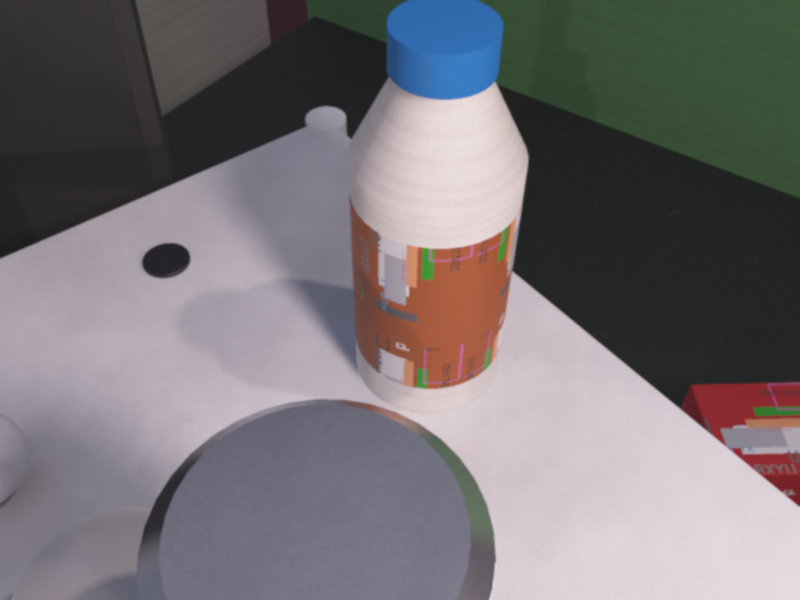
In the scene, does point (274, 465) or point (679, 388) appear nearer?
point (274, 465)

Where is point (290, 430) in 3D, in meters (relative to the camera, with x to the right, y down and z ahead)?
(-0.017, 0.021, 0.136)

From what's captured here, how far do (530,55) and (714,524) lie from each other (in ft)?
2.58

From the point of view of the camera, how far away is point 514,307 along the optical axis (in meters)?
0.34

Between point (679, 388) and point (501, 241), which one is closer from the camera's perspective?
point (501, 241)

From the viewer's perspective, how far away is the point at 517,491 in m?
0.28

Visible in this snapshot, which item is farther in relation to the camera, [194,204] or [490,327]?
[194,204]

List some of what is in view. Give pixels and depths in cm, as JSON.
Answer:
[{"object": "coin", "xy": [166, 260], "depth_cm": 35.0}]

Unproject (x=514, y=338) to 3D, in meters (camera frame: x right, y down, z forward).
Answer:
(0.044, 0.015, 0.326)

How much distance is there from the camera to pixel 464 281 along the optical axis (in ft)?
0.83

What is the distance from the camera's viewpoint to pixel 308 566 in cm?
12.1

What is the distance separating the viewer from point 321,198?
380 millimetres

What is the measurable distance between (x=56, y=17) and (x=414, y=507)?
1.021 ft

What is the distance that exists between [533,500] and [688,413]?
0.28 m

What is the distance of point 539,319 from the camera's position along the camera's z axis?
33.3 centimetres

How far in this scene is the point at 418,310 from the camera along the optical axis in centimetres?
26.2

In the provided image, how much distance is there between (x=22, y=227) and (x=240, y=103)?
58.6 cm

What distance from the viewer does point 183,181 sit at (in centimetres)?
38.7
